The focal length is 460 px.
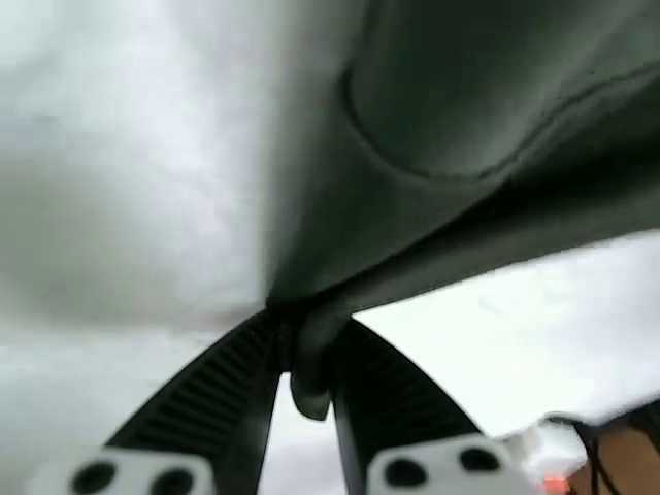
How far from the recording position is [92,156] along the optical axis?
0.275 feet

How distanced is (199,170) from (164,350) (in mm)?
60

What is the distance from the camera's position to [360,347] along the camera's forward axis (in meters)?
0.114

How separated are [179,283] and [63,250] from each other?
2.5 centimetres

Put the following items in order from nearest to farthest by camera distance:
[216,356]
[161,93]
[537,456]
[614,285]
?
[161,93], [216,356], [614,285], [537,456]

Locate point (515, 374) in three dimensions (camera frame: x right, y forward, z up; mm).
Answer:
(75, 189, -52)

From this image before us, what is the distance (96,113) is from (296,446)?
6.23 inches

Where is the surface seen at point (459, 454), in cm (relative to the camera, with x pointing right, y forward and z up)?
(2.1, 7.6, -3.4)

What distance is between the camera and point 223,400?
0.306 ft

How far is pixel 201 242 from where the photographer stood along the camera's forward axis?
0.337ft

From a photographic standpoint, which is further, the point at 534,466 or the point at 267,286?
the point at 534,466

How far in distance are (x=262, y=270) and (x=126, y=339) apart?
0.041 m

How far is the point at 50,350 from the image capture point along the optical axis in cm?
11.7

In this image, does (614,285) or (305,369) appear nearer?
(305,369)

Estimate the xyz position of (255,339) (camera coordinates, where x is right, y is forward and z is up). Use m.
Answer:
(-0.018, 0.113, -0.022)

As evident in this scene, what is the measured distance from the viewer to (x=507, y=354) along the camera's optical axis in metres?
0.175

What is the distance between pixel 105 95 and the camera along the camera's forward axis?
0.256ft

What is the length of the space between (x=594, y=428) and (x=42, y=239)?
11.06 inches

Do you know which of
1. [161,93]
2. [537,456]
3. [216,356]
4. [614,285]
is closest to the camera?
[161,93]

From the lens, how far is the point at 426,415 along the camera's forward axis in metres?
0.089

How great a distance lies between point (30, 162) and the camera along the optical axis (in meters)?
0.082

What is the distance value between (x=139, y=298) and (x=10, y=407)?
0.199 feet

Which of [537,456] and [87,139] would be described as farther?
[537,456]
